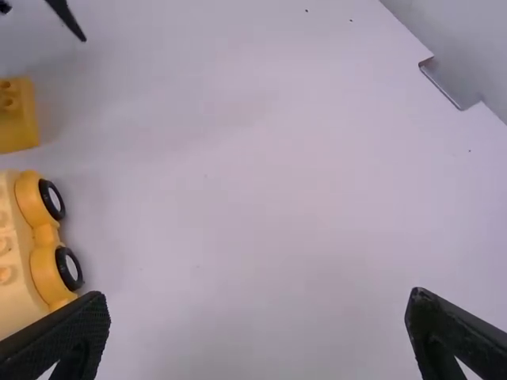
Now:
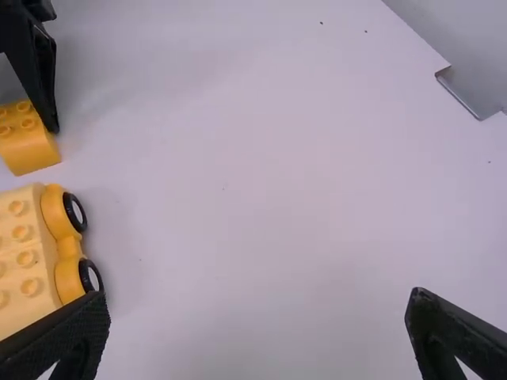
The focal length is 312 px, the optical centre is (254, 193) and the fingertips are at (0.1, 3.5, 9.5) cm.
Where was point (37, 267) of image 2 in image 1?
[11, 255]
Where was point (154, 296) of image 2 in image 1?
[134, 284]
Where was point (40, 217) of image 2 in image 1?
[13, 204]
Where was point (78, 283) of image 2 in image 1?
[55, 270]
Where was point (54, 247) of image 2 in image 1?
[29, 234]
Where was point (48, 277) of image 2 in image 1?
[23, 265]
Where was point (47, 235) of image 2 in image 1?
[22, 222]
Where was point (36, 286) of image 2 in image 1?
[9, 273]
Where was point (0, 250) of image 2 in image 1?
out of view
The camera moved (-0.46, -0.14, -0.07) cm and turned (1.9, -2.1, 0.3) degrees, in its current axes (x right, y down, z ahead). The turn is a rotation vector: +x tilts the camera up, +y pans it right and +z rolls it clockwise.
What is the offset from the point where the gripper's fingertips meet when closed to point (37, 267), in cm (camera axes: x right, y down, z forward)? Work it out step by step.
Match in image 1: (11, 255)
Lens distortion: small
With the camera's turn undone = (11, 255) rotated by (-1.9, 2.1, -0.3) degrees = (28, 265)
Disparity in x = 28 - 37 = -9 px, too small to triangulate
Estimated depth: about 16.6 cm
Right of the camera: about -11.7 cm
Down from the camera: about 4.0 cm
Offset = (right, down, depth) - fingertips = (-11.7, 4.0, 16.6) - (0.1, 3.5, 9.5) = (-11.8, 0.5, 7.1) cm
Would closing now pinch that exact spot? no
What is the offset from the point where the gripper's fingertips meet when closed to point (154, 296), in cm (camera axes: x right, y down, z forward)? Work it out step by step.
Match in image 1: (134, 284)
Lens distortion: small
With the camera's turn undone = (134, 284) rotated by (-1.9, 2.1, -0.3) degrees = (146, 295)
Disparity in x = 146 - 154 = -8 px, too small to triangulate
Estimated depth: about 20.0 cm
Right of the camera = (x - centre x) * depth / focal length = (154 - 254) * 20.0 / 312 = -6.4 cm
Down from the camera = (y - centre y) * depth / focal length = (296 - 193) * 20.0 / 312 = 6.6 cm
Offset = (right, down, depth) - fingertips = (-6.4, 6.6, 20.0) - (0.1, 3.5, 9.5) = (-6.5, 3.1, 10.5) cm
Would closing now pinch that exact spot? no
